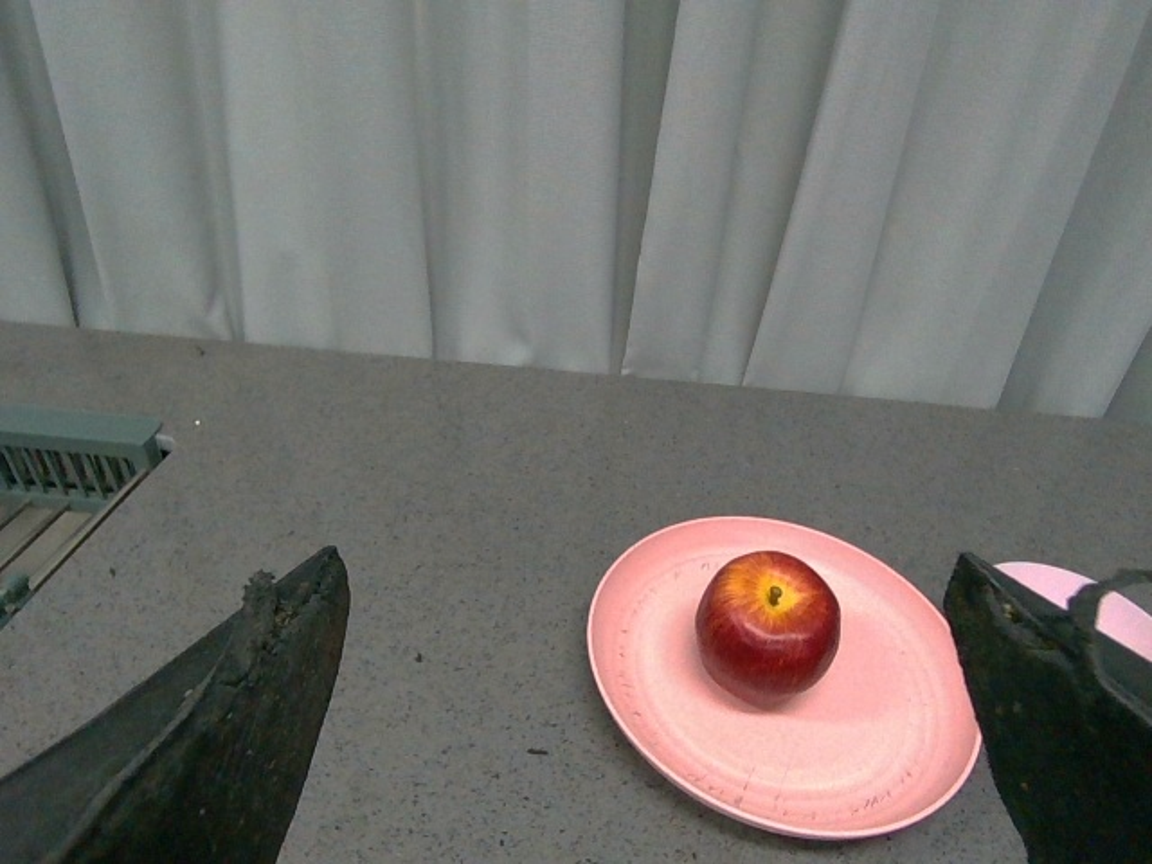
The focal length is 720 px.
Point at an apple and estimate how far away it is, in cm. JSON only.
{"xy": [765, 612], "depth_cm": 38.3}
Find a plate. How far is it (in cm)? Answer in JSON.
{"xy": [870, 751], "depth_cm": 39.3}
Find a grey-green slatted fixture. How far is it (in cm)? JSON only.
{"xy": [69, 463], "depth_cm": 61.2}
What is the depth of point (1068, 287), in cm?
68.8
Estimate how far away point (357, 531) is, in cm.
52.4
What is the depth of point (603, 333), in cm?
72.0
